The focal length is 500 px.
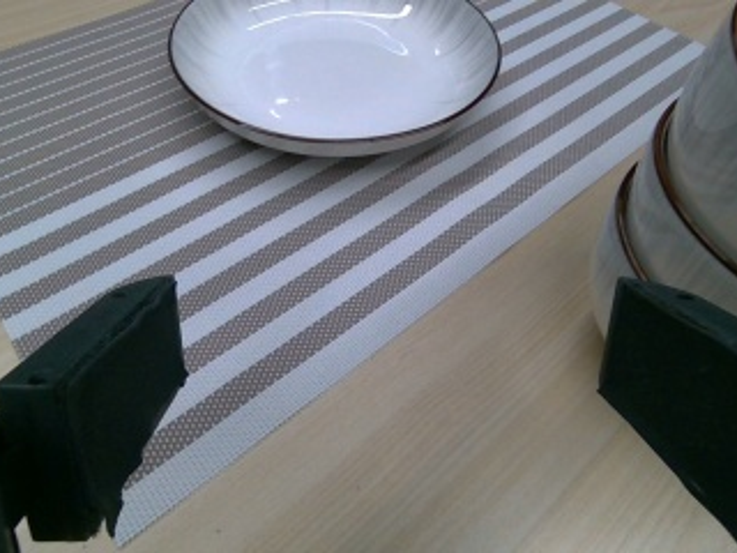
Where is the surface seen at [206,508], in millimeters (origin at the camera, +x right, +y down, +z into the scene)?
(-54, 77, 164)

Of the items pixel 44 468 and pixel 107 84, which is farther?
pixel 107 84

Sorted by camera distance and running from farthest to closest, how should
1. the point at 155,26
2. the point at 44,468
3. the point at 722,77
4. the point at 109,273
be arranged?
the point at 155,26, the point at 109,273, the point at 722,77, the point at 44,468

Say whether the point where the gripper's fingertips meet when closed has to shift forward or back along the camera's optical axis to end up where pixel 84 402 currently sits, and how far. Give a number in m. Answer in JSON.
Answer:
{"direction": "back", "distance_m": 0.052}

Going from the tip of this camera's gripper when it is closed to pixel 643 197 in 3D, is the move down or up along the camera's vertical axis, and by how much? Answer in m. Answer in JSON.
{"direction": "up", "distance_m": 0.031}

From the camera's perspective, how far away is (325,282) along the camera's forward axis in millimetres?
218

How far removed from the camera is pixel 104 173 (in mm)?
246

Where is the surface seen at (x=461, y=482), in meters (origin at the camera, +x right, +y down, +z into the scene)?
(0.032, 0.072, 0.175)

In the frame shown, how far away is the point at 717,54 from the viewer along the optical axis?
126mm

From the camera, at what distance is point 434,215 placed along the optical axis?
0.805 feet

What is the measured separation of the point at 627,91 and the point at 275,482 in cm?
30.7

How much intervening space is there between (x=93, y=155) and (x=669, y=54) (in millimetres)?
372

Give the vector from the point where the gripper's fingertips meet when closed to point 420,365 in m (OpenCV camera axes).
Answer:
(0.016, 0.028, 0.086)

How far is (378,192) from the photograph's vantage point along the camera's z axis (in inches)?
9.93

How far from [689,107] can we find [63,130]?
284 mm

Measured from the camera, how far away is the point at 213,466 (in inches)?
6.75

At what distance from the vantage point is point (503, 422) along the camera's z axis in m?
0.189

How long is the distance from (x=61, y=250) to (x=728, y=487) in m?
0.243

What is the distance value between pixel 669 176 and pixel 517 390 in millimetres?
94

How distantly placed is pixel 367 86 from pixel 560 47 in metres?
0.147

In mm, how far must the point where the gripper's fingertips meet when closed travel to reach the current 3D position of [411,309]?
101

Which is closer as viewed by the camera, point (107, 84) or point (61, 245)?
point (61, 245)

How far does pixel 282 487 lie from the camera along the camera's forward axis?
0.557ft

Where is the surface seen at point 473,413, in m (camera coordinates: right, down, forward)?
(0.039, 0.052, 0.190)

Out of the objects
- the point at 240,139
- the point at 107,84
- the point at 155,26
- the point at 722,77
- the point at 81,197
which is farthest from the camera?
the point at 155,26

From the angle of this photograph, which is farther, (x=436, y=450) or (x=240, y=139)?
(x=240, y=139)

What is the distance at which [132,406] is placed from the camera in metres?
0.073
